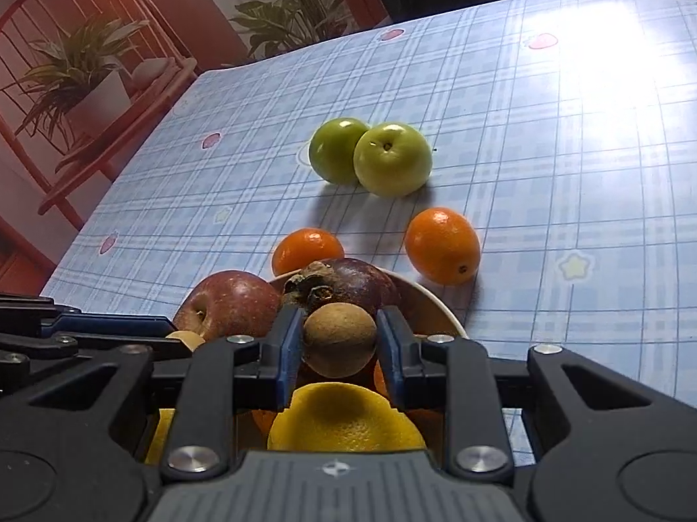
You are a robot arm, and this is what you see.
the bowl at (429,316) or the lemon at (326,417) nearer camera = the lemon
width of the small orange fruit at (443,248) in scene = 3.5 centimetres
viewer distance to the red apple at (224,304) = 22.8 centimetres
